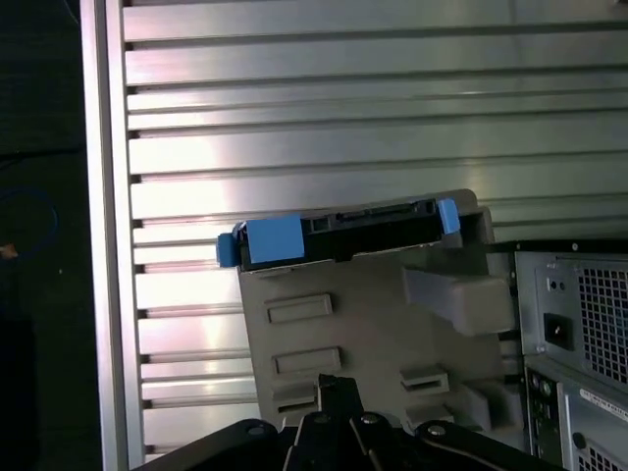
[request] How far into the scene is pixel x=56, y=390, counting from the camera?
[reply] 44.2 in
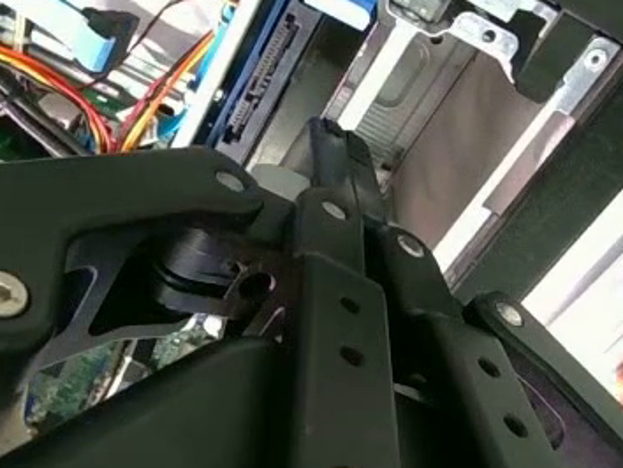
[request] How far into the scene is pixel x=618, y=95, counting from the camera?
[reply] 6.4 in
